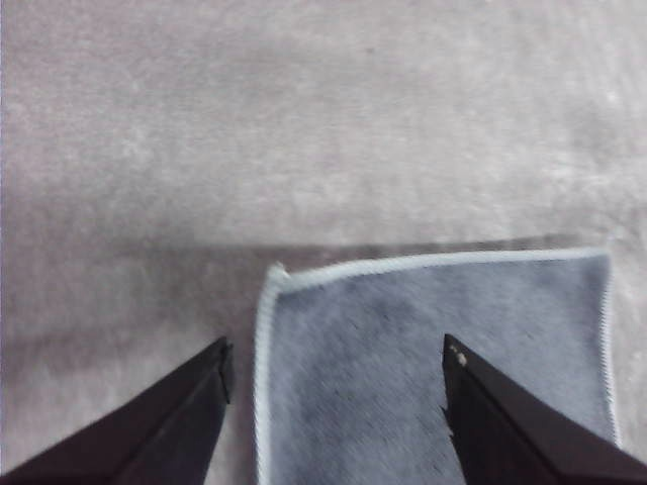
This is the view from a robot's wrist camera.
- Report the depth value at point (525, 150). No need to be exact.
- 30 cm
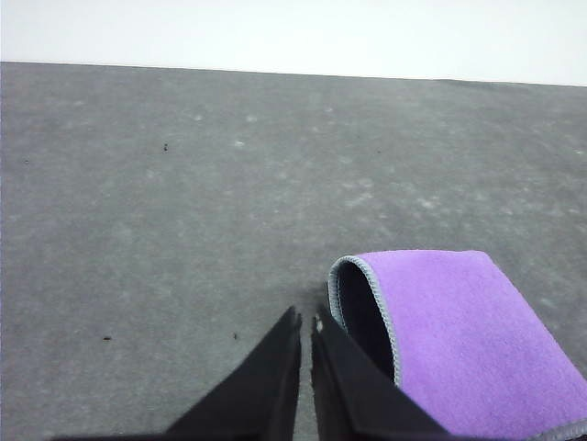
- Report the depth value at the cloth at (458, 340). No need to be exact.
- 23 cm
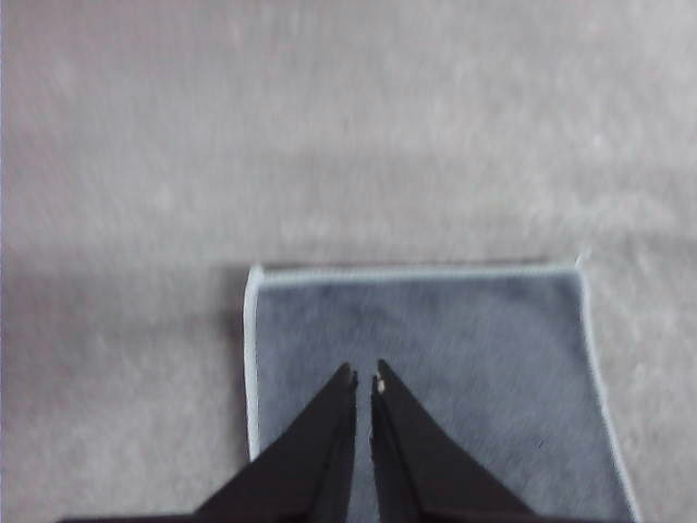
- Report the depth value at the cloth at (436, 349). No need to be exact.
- 30 cm
